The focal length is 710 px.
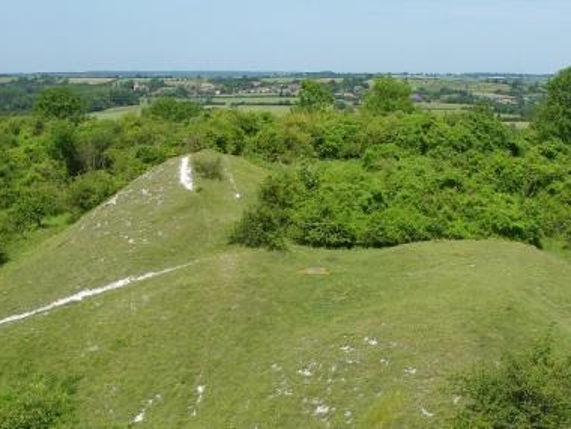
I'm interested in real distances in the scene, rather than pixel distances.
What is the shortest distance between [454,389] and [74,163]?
153 feet

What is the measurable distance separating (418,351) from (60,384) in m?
12.1

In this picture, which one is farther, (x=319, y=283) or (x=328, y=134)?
(x=328, y=134)

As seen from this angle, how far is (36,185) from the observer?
171 feet

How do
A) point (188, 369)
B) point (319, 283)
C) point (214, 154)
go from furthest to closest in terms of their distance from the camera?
point (214, 154) > point (319, 283) > point (188, 369)

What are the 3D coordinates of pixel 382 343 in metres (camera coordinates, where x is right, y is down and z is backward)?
(3.02, 4.04, -22.10)

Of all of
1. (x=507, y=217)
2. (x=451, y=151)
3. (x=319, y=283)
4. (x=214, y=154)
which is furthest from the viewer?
(x=451, y=151)

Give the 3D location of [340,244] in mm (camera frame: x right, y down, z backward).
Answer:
(2687, 1475, -34694)

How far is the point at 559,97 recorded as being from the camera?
220 feet

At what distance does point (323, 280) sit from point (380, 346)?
7.11 m

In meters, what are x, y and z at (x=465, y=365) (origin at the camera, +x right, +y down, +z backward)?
(5.12, 4.29, -20.26)

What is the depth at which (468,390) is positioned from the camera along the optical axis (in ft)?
57.4

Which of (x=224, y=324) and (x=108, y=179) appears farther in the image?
(x=108, y=179)

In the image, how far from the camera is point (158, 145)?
5516cm

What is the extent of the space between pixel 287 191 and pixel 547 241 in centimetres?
1634

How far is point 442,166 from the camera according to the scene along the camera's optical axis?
4608 cm

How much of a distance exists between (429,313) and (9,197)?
35.8m

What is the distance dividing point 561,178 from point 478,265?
70.7ft

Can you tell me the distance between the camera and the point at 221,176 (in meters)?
40.9

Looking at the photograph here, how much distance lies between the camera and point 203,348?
24.5 meters

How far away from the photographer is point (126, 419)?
21.9 meters

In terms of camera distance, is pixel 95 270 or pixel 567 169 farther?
pixel 567 169

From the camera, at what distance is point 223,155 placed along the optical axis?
46575 mm
